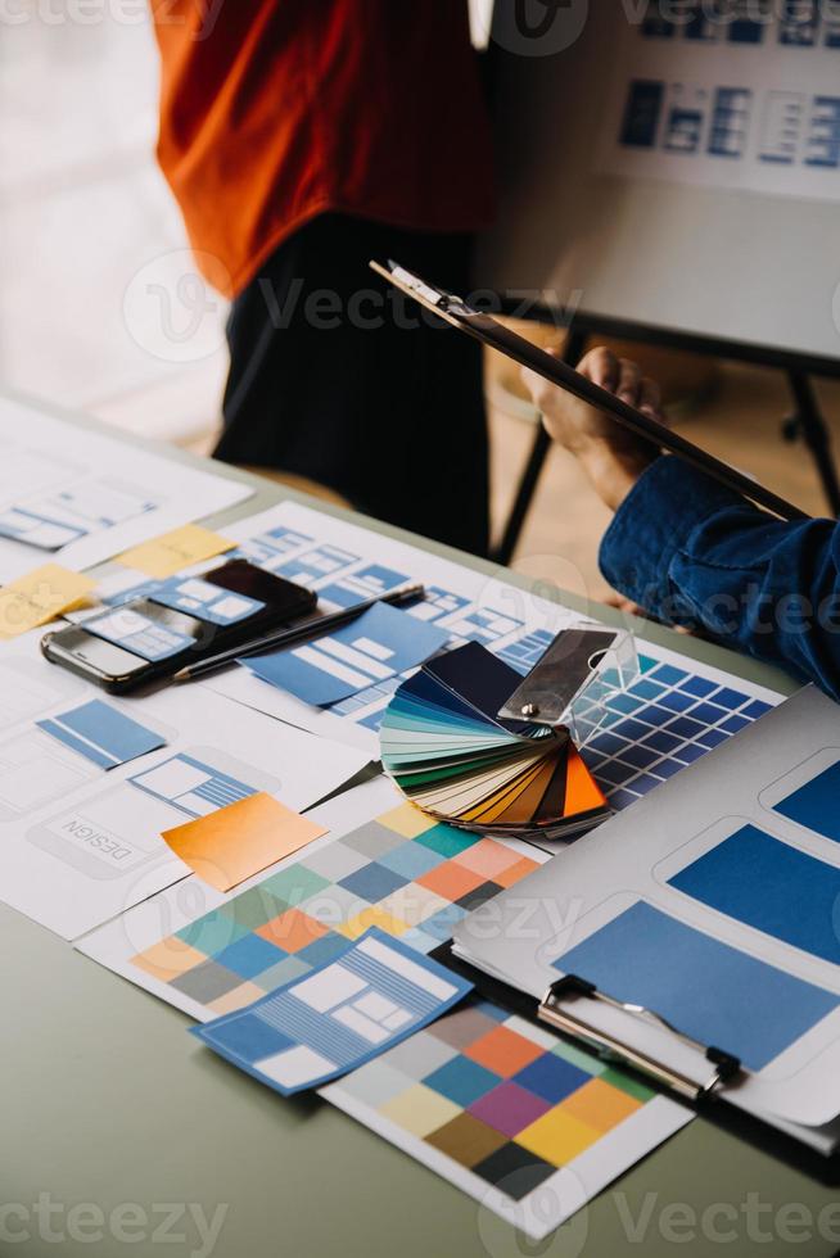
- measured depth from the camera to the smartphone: 1.22 m.
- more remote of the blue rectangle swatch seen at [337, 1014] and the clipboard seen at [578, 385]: The clipboard.
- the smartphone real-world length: 0.16 m.
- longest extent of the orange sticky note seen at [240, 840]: 0.07 m.
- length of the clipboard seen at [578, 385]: 0.27 m.
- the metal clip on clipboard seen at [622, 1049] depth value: 0.90 m.
